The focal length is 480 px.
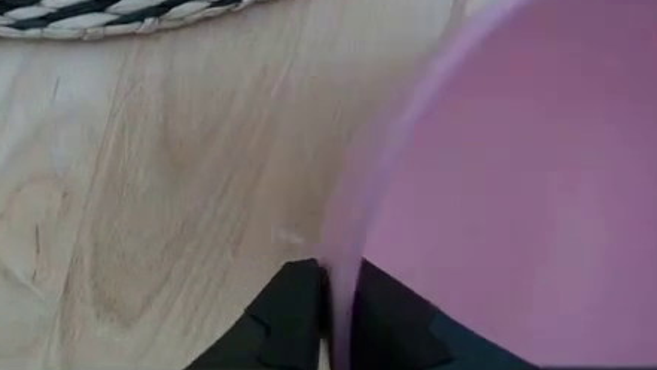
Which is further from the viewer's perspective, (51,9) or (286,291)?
(51,9)

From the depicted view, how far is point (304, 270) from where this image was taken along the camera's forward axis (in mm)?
94

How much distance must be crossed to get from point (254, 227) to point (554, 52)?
0.305 feet

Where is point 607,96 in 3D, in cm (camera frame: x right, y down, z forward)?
(7.4, -2.4, 13.7)

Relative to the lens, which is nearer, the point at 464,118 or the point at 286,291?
the point at 286,291

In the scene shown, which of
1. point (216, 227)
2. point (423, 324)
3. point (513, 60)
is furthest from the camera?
point (216, 227)

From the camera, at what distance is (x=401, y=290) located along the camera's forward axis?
0.085m

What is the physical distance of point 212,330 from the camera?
0.146 metres

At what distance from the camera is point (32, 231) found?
0.415ft

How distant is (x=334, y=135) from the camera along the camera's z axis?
0.497 feet

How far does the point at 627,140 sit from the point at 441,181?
57 mm

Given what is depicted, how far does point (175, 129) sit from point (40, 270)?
2.17 inches

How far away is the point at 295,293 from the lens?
0.083m

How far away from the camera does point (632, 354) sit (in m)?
0.151

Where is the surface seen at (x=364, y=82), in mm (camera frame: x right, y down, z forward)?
(11, -32, 153)

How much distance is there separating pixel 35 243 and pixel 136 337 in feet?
0.131

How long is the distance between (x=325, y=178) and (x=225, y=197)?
32 mm

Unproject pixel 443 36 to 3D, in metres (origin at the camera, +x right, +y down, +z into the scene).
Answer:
(0.036, -0.048, 0.160)

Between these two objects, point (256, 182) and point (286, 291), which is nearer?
point (286, 291)

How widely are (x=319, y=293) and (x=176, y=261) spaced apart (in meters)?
0.069

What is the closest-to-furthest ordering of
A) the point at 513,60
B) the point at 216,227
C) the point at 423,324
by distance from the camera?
the point at 423,324 → the point at 513,60 → the point at 216,227

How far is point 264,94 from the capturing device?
14.3 centimetres

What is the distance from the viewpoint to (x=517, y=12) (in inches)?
4.09
